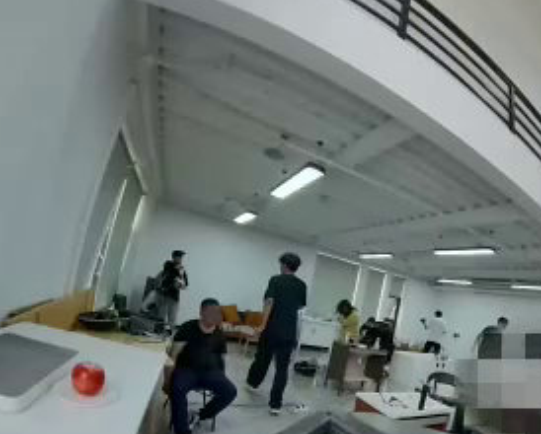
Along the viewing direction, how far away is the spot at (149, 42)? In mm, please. It's about 1901mm away.
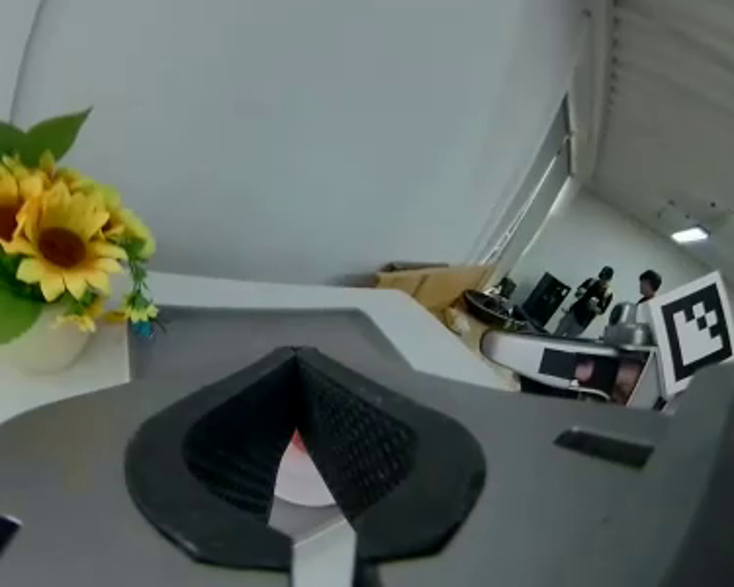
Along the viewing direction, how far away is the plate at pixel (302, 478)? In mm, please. It's about 277mm away.
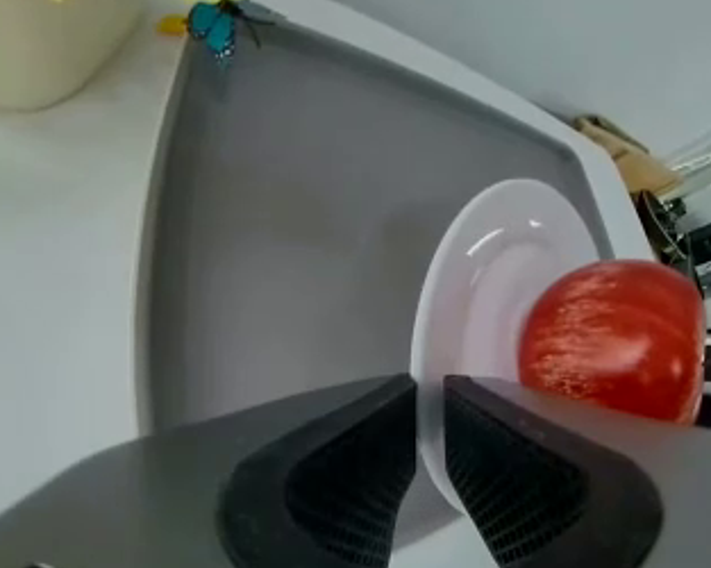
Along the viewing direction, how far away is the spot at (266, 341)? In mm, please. It's about 145mm away.
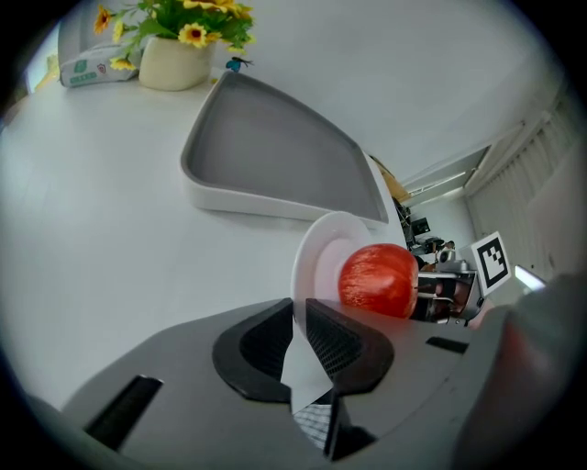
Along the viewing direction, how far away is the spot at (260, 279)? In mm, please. It's about 121mm away.
